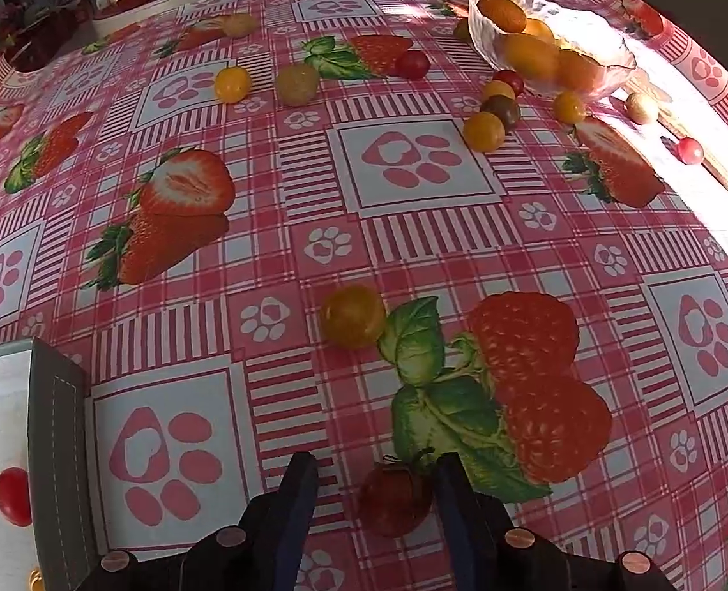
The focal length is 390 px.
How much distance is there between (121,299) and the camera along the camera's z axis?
15.2 centimetres

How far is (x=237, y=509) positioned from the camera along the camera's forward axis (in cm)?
11.2

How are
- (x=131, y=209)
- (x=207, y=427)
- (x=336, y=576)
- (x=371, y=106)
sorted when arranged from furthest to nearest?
(x=371, y=106), (x=131, y=209), (x=207, y=427), (x=336, y=576)

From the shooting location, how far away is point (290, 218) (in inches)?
6.66

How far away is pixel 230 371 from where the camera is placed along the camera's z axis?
0.136 meters

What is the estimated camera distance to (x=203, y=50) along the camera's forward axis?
0.264m

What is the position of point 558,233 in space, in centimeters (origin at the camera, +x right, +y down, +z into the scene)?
(8.9, -3.2, 16.7)

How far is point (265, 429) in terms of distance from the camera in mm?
126

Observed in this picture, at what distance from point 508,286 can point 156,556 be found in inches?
6.71

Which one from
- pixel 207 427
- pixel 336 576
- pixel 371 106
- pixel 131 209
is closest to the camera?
pixel 336 576

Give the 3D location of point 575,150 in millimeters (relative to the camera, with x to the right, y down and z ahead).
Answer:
(123, -92, 200)

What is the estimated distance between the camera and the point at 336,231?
165 millimetres

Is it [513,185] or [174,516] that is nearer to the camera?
[174,516]

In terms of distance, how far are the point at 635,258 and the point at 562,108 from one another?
0.108 meters

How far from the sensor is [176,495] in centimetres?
11.4

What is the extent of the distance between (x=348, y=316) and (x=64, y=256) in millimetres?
163

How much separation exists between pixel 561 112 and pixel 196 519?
0.281m

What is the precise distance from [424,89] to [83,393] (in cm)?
24.4

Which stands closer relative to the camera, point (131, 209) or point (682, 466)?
point (682, 466)

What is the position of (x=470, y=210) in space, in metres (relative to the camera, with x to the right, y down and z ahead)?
(0.048, -0.040, 0.172)

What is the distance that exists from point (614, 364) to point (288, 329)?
13.1 centimetres

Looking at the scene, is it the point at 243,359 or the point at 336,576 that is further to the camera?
the point at 243,359

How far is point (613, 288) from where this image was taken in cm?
15.3
